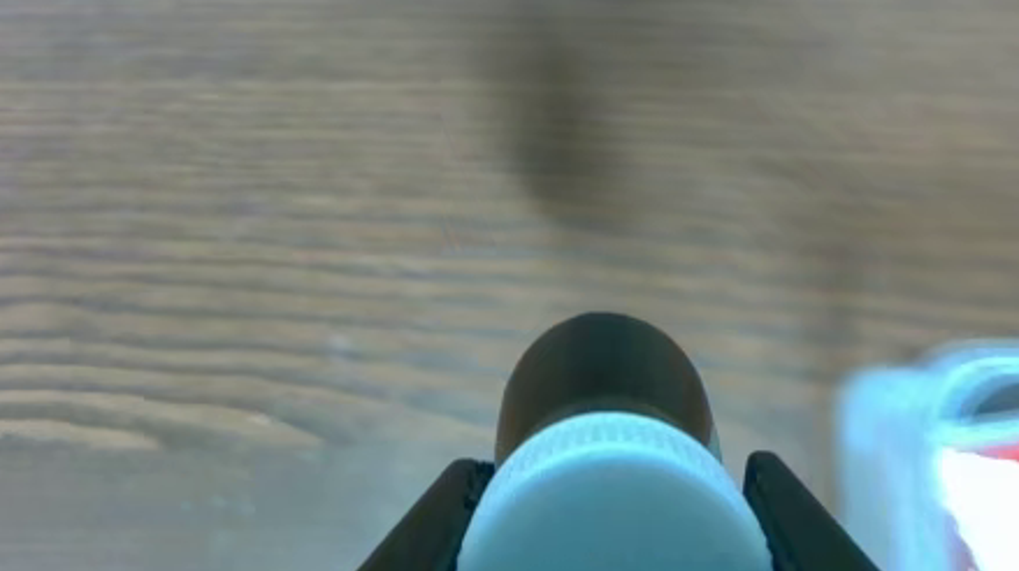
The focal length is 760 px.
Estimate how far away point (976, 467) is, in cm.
25.7
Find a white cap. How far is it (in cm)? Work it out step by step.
Position in the image: (613, 548)
Opposite edges: (470, 528), (760, 528)
Apparent span = 760 − 470 = 290 px
Physical span ≈ 2.5 cm
Distance = focal length × physical span ÷ apparent span = 760 × 2.5 ÷ 290 = 6.6 cm
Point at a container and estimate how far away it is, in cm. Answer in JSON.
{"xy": [978, 379], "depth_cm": 28.7}
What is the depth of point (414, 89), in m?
0.299
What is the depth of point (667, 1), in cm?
30.7
